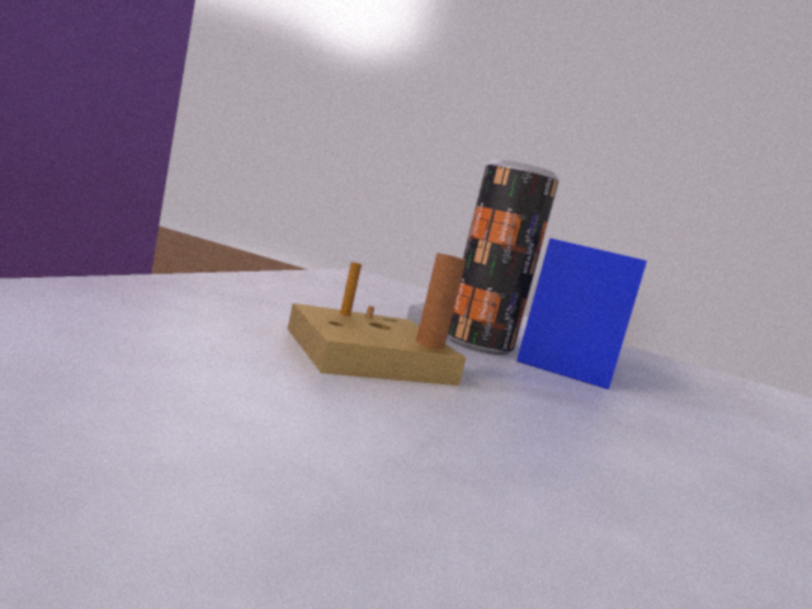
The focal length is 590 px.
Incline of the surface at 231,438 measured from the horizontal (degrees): 0 deg
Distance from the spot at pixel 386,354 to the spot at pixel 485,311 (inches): 5.1 in
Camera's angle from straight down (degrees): 81 deg
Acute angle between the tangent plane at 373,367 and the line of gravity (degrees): 0 deg
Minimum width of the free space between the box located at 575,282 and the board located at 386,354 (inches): 3.2 in
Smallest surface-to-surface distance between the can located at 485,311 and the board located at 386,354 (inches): 1.9 in
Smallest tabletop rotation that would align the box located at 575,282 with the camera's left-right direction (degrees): 69 deg
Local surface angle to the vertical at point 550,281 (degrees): 0 deg
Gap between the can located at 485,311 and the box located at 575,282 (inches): 0.2 in
